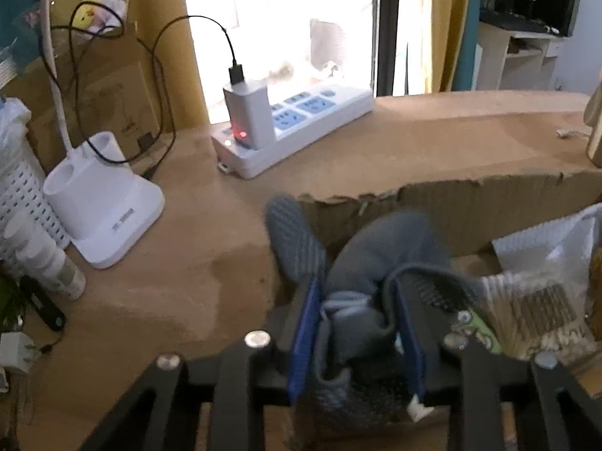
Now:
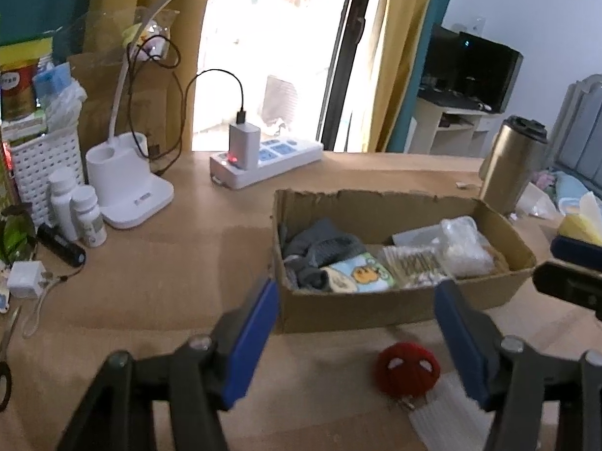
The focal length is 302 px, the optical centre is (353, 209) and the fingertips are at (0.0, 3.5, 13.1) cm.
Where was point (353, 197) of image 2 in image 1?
[427, 190]
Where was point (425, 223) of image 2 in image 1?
[542, 218]
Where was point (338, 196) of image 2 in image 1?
[400, 197]
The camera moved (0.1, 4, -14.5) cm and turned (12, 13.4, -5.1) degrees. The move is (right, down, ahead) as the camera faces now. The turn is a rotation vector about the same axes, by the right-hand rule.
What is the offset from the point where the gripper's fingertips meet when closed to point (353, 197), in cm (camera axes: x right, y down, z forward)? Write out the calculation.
In image 1: (427, 190)
Lens distortion: small
Without the rotation = (427, 190) rotated by (-12, -13.4, 5.1) degrees = (354, 257)
Disparity in y = 257 - 197 = 60 px
Pixels from centre = 257 - 209 = 48 px
Depth = (focal length × move down - pixels from centre × move ahead) / disparity = (302 × 4 - 48 × (-14.5)) / 60 = (1208 - (-696)) / 60 = 1904 / 60 = 31.7 cm
Right of the camera = (x - centre x) × depth / focal length = (353 - 353) × 31.7 / 302 = 0.0 cm
Down from the camera = (y - centre y) × depth / focal length = (197 - 209) × 31.7 / 302 = -1.3 cm
Offset = (right, down, depth) - fingertips = (0.0, -1.3, 31.7) - (0.0, 3.5, 13.1) = (0.0, -4.8, 18.6) cm
Is that point where the fingertips would close? no
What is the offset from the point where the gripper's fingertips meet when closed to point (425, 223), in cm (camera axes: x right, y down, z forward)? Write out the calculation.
In image 1: (542, 218)
Lens distortion: large, but it mostly cancels out here
Without the rotation = (542, 218) rotated by (-12, -13.4, 5.1) degrees = (455, 291)
Disparity in y = 291 - 223 = 68 px
Pixels from centre = 291 - 209 = 82 px
Depth = (focal length × move down - pixels from centre × move ahead) / disparity = (302 × 4 - 82 × (-14.5)) / 68 = (1208 - (-1189)) / 68 = 2397 / 68 = 35.2 cm
Right of the camera ≈ 8.6 cm
Down from the camera ≈ 1.8 cm
Offset = (right, down, depth) - fingertips = (8.6, 1.8, 35.2) - (0.0, 3.5, 13.1) = (8.6, -1.7, 22.1) cm
Is that point where the fingertips would close? no
